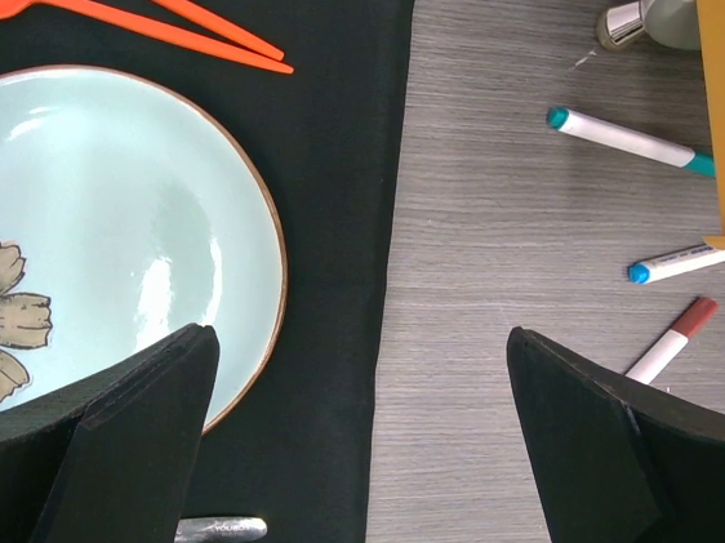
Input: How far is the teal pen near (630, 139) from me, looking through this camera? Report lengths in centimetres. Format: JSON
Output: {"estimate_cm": 29.8}
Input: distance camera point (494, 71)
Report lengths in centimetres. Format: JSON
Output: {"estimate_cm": 29.4}
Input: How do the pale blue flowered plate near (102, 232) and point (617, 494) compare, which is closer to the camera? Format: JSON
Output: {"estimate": "point (617, 494)"}
